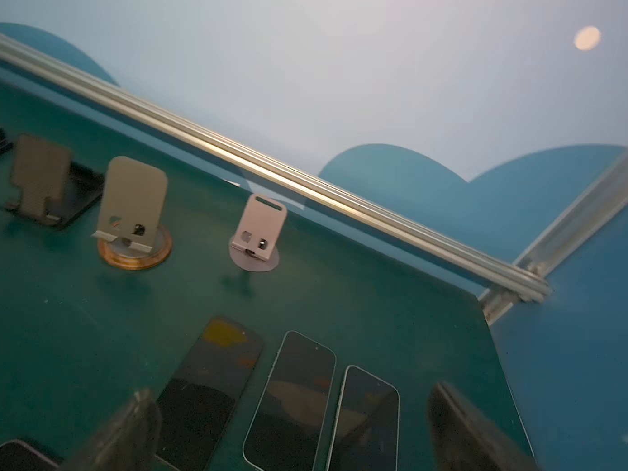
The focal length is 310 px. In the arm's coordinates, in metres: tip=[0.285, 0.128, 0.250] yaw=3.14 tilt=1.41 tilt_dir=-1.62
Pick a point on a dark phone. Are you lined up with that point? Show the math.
Dark phone: pixel (205, 387)
Spot straight below the gripper: below the image
Offset right in the image ≈ -0.018 m
Offset up in the image ≈ 0.118 m
Image right, in the arm's axes = (cos(yaw), sin(yaw)) = (cos(3.14), sin(3.14)) = (-1.000, 0.002)
Image up, in the arm's axes = (-sin(yaw), cos(yaw)) = (-0.002, -1.000)
Move = offset right × image right + offset up × image up = -0.018 × (-1.000, 0.002) + 0.118 × (-0.002, -1.000) = (0.018, -0.118) m
Goal = tip + move = (0.285, 0.128) + (0.018, -0.118) = (0.303, 0.010) m
Distance to move = √(0.018² + (-0.118)²) = 0.119 m
Lined up (within 0.02 m)? 0.119 ≥ 0.02, so no
